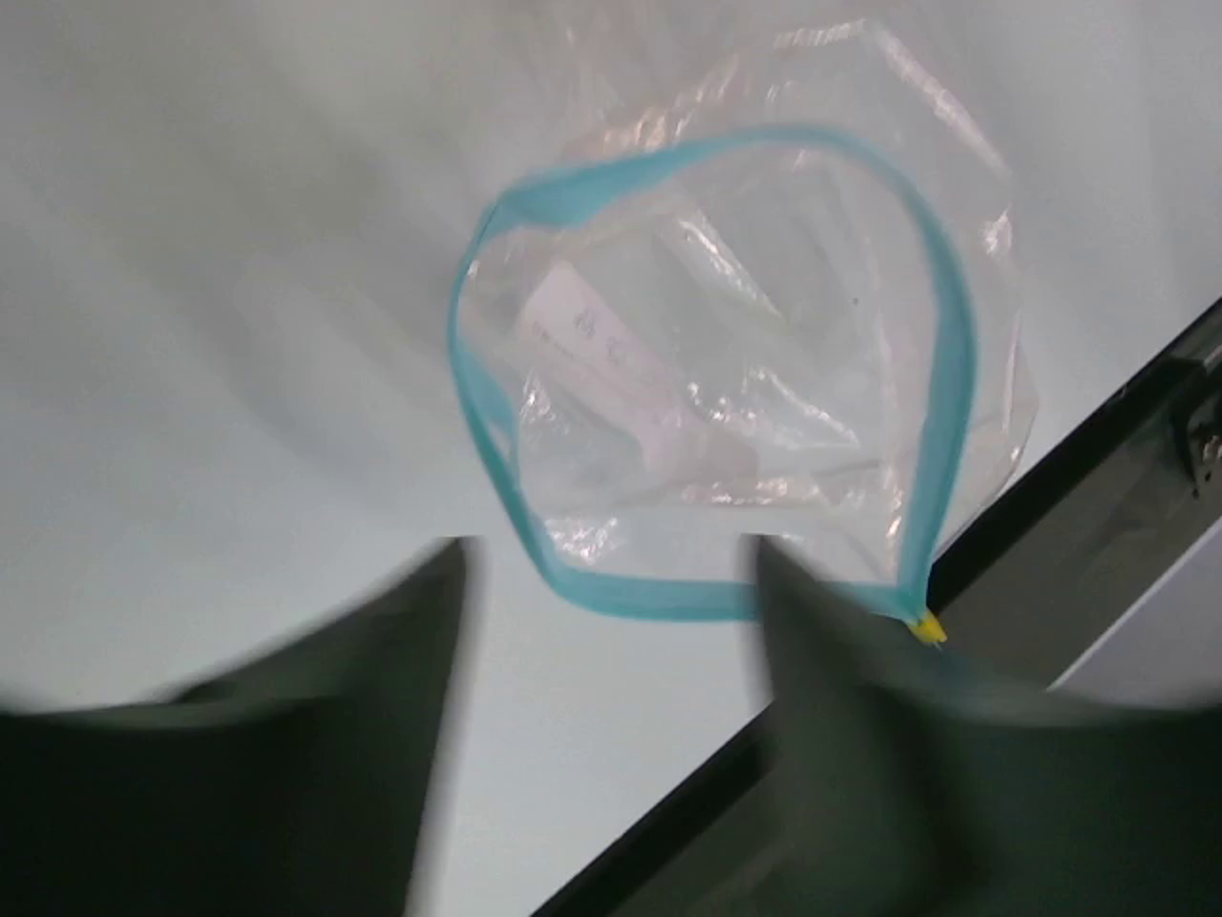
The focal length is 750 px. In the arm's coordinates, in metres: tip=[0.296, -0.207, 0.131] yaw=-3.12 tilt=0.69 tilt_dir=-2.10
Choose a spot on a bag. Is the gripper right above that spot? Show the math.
Bag: at (764, 381)
Going straight down, the gripper lands at: (472, 423)
Gap right in the picture ≈ 0.111 m
Gap up in the picture ≈ 0.005 m
Picture right, in the arm's axes = (cos(yaw), sin(yaw)) = (cos(-3.12), sin(-3.12)) = (-1.000, -0.022)
Picture up, in the arm's axes = (-sin(yaw), cos(yaw)) = (0.022, -1.000)
Move = gap right × picture right + gap up × picture up = 0.111 × (-1.000, -0.022) + 0.005 × (0.022, -1.000) = (-0.111, -0.007) m
New position = tip + move = (0.296, -0.207) + (-0.111, -0.007) = (0.185, -0.214) m
Length of the move = √((-0.111)² + (-0.007)²) = 0.111 m
Lined up (within 0.02 m)? 0.111 ≥ 0.02, so no
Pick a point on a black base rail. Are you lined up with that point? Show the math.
Black base rail: at (1070, 497)
Going straight down, the gripper lands at: (472, 423)
Gap right in the picture ≈ 0.324 m
Gap up in the picture ≈ -0.080 m
Picture right, in the arm's axes = (cos(yaw), sin(yaw)) = (cos(-3.12), sin(-3.12)) = (-1.000, -0.022)
Picture up, in the arm's axes = (-sin(yaw), cos(yaw)) = (0.022, -1.000)
Move = gap right × picture right + gap up × picture up = 0.324 × (-1.000, -0.022) + (-0.080) × (0.022, -1.000) = (-0.326, 0.073) m
New position = tip + move = (0.296, -0.207) + (-0.326, 0.073) = (-0.030, -0.134) m
Length of the move = √((-0.326)² + 0.073²) = 0.334 m
Lined up (within 0.02 m)? 0.334 ≥ 0.02, so no
